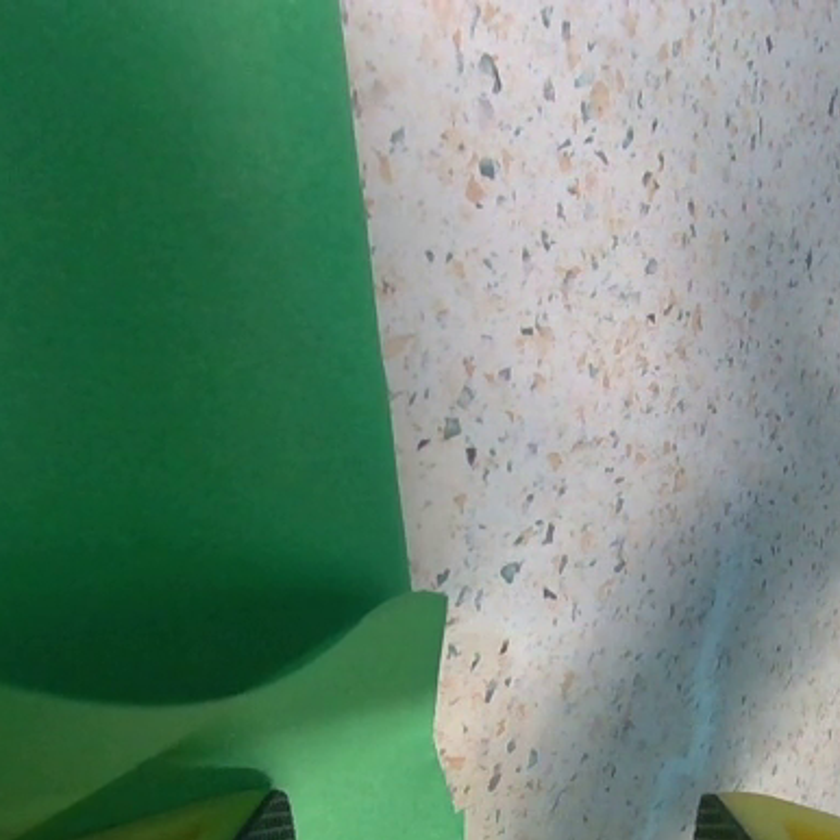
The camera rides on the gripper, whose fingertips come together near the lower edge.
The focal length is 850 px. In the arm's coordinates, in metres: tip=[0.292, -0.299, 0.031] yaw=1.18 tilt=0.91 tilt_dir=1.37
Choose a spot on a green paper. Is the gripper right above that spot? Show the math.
Green paper: pixel (68, 327)
Going straight down, the gripper lands at: (373, 769)
Offset right in the picture ≈ -0.028 m
Offset up in the picture ≈ 0.055 m
Picture right, in the arm's axes = (cos(yaw), sin(yaw)) = (cos(1.18), sin(1.18)) = (0.381, 0.925)
Picture up, in the arm's axes = (-sin(yaw), cos(yaw)) = (-0.925, 0.381)
Move = offset right × picture right + offset up × picture up = -0.028 × (0.381, 0.925) + 0.055 × (-0.925, 0.381) = (-0.062, -0.005) m
Goal = tip + move = (0.292, -0.299) + (-0.062, -0.005) = (0.230, -0.304) m
Distance to move = √((-0.062)² + (-0.005)²) = 0.062 m
Lined up (within 0.02 m)? 0.062 ≥ 0.02, so no
